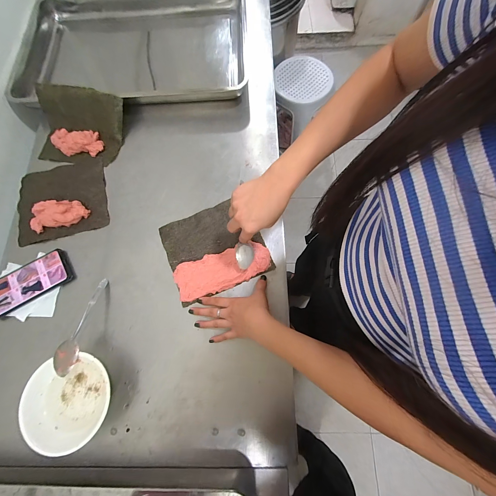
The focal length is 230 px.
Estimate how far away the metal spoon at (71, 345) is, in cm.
43.1
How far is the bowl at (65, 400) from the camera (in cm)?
39.9
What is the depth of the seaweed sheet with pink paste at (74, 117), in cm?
55.6
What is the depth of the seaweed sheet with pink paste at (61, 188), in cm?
51.9
